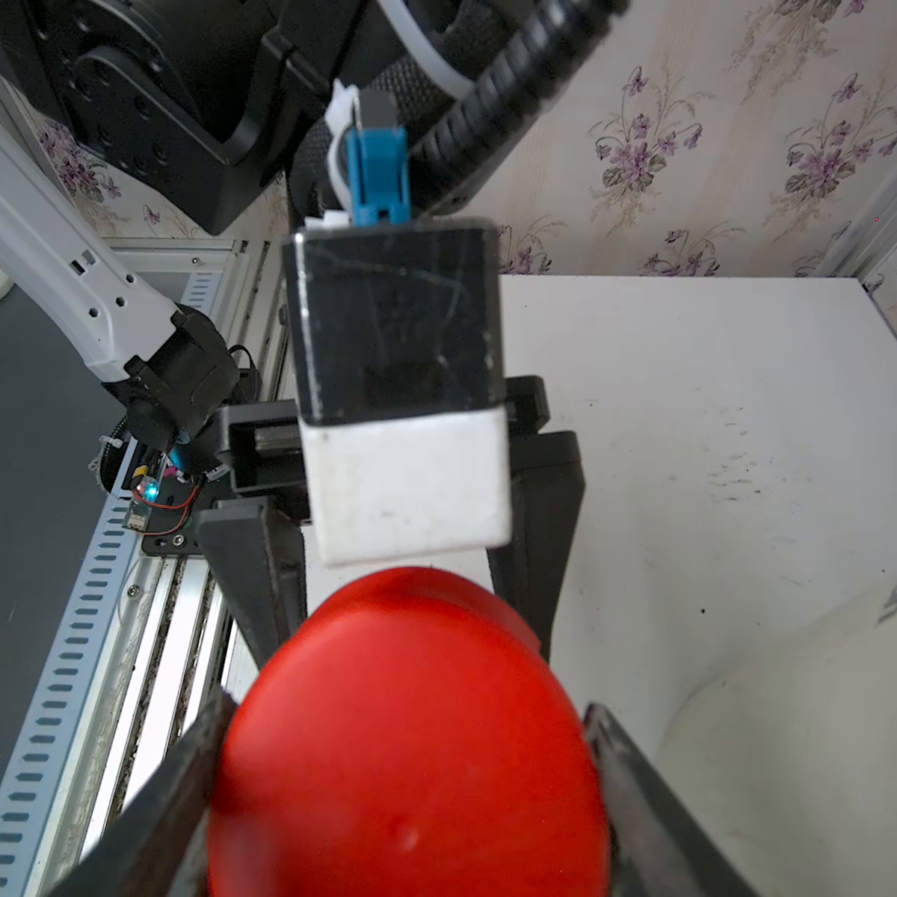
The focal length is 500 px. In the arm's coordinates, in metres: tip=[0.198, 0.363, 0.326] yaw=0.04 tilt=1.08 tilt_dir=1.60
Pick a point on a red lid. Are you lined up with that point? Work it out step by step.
Red lid: at (407, 764)
Where the gripper would land, going straight down: (412, 733)
Offset right in the picture ≈ -0.001 m
Offset up in the picture ≈ -0.006 m
Picture right, in the arm's axes = (cos(yaw), sin(yaw)) = (cos(0.04), sin(0.04)) = (0.999, 0.040)
Picture up, in the arm's axes = (-sin(yaw), cos(yaw)) = (-0.040, 0.999)
Move = offset right · picture right + offset up · picture up = -0.001 · (0.999, 0.040) + (-0.006) · (-0.040, 0.999) = (-0.001, -0.006) m
Target = tip + move = (0.198, 0.363) + (-0.001, -0.006) = (0.197, 0.357) m
Length of the move = √((-0.001)² + (-0.006)²) = 0.006 m
Lined up (within 0.02 m)? 0.006 < 0.02, so yes
